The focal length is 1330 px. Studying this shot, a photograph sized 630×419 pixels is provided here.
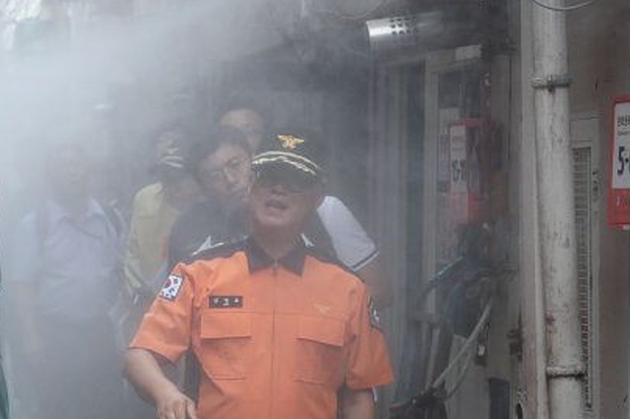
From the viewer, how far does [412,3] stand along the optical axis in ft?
20.2

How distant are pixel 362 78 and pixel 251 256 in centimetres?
325

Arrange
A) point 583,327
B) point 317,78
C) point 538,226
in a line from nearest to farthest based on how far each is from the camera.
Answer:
1. point 538,226
2. point 583,327
3. point 317,78

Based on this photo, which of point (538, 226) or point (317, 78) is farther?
point (317, 78)

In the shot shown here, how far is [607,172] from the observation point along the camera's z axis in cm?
515

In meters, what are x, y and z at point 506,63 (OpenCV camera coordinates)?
(0.83, -0.63, 5.76)

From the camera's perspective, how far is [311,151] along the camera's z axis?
5.34 m

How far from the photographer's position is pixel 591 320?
5.22m

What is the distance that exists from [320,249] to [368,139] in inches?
115

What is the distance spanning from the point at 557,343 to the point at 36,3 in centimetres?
4794

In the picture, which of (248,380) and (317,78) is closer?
(248,380)

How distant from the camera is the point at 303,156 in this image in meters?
4.99

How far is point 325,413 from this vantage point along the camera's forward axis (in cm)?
480

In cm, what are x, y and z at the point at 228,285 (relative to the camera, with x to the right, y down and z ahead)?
(-31, 28, 478)

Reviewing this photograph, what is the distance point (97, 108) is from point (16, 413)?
27.0 feet

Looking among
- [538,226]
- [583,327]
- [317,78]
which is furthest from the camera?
[317,78]

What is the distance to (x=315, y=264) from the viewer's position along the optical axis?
16.0 ft

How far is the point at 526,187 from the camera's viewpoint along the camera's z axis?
4.73 m

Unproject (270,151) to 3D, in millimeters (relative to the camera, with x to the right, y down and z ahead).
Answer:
(-166, -216, 4988)

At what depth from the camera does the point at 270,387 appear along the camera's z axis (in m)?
4.70

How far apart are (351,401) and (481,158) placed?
1378 millimetres

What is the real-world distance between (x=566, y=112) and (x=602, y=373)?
49.6 inches
